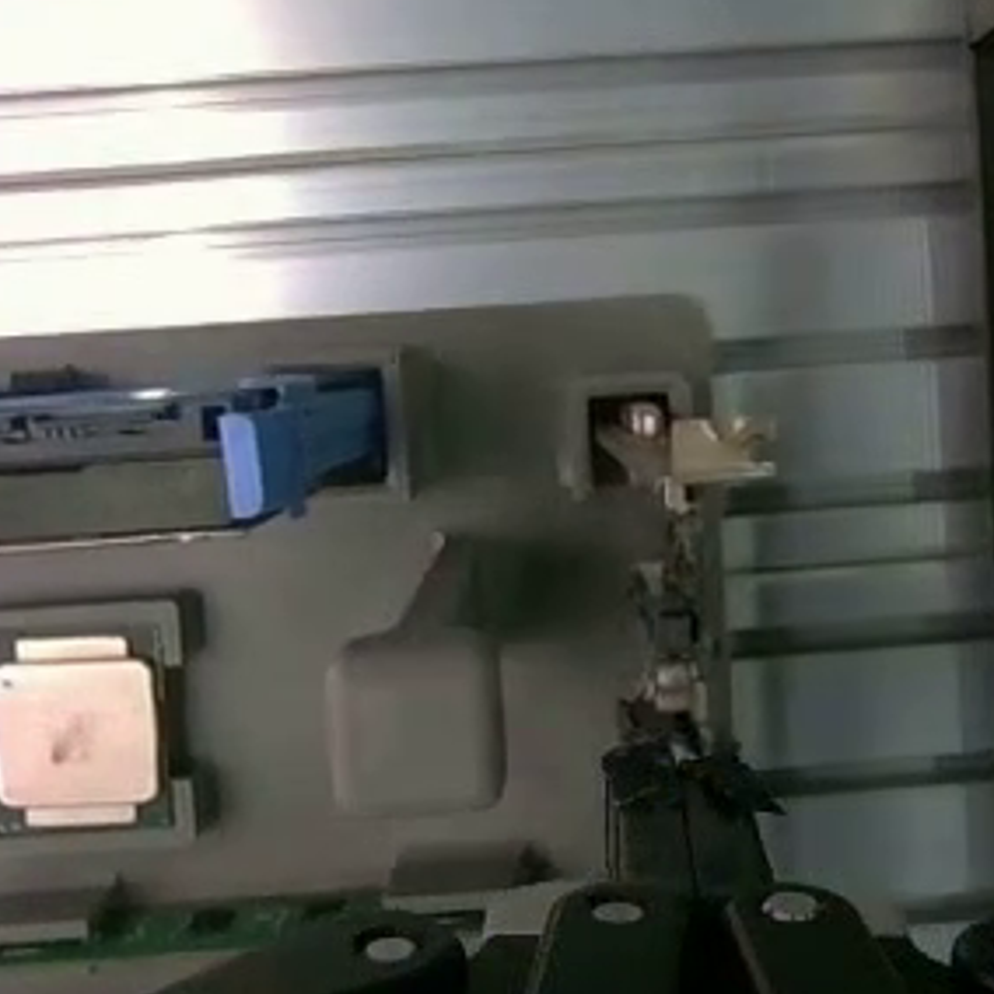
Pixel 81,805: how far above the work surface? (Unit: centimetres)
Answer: 2.2
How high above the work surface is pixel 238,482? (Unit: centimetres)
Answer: 16.5
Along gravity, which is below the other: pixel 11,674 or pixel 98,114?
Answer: pixel 98,114
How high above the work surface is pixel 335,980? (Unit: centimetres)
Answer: 28.4
